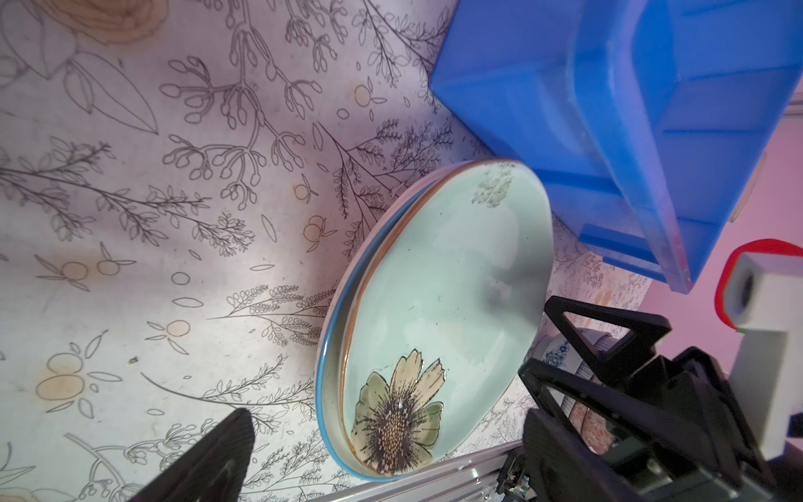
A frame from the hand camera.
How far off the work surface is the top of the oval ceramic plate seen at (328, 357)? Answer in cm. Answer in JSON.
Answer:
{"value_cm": 4.9}
